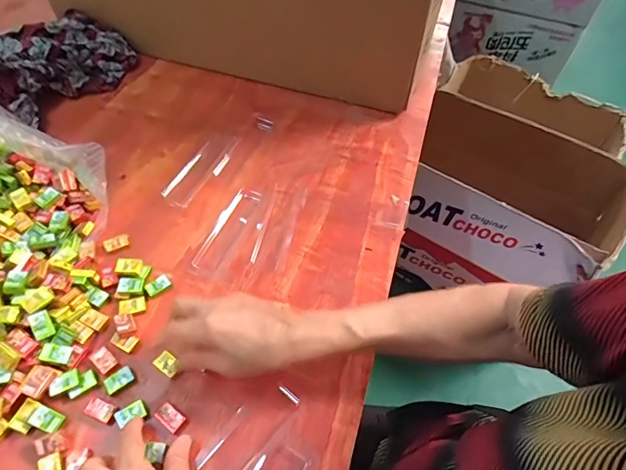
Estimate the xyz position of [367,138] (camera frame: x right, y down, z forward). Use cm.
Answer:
(8.0, -14.2, 61.9)

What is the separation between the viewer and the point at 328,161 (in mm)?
592

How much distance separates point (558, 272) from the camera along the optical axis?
926mm

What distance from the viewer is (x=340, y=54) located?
2.169 ft

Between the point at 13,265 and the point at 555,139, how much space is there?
1145 mm

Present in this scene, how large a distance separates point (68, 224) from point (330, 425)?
363 millimetres

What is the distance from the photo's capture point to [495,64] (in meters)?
1.428

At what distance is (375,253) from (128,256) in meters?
0.286

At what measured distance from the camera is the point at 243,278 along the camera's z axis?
47.6 centimetres

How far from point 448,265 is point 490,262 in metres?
0.113

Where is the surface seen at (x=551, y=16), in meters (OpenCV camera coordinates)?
(0.943, -0.863, 1.674)

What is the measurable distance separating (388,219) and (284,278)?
0.151 meters

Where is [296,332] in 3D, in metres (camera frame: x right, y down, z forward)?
(-0.014, 0.080, 0.349)

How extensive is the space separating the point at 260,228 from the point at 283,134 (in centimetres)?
17.5

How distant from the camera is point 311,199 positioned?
21.43 inches

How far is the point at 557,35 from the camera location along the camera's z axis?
1728 mm

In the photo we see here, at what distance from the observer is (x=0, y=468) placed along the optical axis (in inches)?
14.08

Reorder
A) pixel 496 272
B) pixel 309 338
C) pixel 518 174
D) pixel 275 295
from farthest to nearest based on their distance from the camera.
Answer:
pixel 518 174 → pixel 496 272 → pixel 275 295 → pixel 309 338

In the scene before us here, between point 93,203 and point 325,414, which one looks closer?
point 325,414

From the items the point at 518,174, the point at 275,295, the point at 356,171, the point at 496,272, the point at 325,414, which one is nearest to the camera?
the point at 325,414

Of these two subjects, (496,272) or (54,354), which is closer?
(54,354)

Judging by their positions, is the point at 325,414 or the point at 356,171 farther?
the point at 356,171

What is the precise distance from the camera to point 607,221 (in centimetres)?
113.2
